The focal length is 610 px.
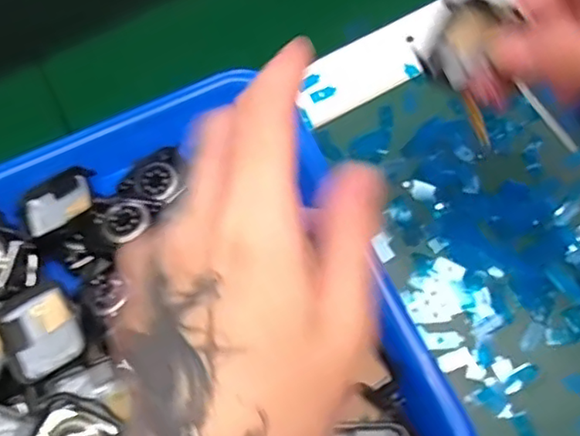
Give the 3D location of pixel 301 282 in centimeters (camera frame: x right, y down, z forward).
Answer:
(0.3, 1.9, 17.9)

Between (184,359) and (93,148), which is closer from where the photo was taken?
(184,359)

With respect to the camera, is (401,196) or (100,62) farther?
(100,62)

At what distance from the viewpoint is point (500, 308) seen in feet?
1.05

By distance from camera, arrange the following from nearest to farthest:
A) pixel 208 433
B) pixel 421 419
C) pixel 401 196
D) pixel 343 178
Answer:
pixel 208 433, pixel 343 178, pixel 421 419, pixel 401 196

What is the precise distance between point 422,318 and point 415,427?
0.200ft

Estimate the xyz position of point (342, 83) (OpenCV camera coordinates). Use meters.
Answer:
(0.032, -0.082, 0.372)

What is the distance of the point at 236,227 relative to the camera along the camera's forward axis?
0.560 ft

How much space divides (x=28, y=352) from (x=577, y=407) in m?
0.27

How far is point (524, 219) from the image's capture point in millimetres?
337

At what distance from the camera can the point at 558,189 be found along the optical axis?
0.34 meters

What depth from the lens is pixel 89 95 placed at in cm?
106.7

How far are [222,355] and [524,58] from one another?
163 mm

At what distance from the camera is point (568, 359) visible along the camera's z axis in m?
0.31

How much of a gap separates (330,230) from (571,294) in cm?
18.3

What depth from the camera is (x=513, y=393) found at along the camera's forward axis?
1.006 ft

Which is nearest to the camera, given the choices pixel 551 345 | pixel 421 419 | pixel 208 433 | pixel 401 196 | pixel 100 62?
pixel 208 433

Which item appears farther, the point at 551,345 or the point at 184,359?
the point at 551,345

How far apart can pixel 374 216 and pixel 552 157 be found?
0.609 ft

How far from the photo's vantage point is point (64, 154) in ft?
1.14

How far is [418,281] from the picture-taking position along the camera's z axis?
32.7 cm

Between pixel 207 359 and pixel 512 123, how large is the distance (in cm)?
25.6

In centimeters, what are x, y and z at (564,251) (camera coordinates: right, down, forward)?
(14.6, 1.8, 32.9)
